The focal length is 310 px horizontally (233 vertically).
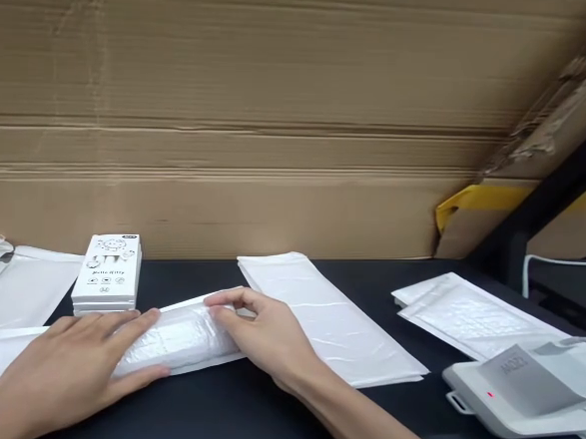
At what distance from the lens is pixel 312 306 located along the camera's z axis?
1.232ft

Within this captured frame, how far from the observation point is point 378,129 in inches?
18.42

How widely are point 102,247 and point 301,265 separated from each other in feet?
0.925

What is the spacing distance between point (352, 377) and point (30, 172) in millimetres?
457

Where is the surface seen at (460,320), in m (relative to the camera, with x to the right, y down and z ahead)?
(0.179, 0.153, 0.402)

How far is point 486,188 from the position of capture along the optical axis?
0.555 metres

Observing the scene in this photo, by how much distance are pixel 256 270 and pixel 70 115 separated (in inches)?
13.00

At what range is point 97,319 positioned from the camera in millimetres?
211

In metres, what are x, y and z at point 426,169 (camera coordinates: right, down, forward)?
(0.170, -0.081, 0.538)

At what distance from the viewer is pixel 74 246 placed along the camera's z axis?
1.210 ft

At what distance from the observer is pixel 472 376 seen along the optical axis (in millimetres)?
316

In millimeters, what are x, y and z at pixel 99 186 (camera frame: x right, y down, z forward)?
(-240, -61, 356)

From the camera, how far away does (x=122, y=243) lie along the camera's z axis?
1.198 feet

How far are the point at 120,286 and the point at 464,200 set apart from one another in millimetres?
510

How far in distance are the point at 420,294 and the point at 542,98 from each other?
33.3 cm

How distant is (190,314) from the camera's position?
0.880 ft

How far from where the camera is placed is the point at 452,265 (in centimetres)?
65.0
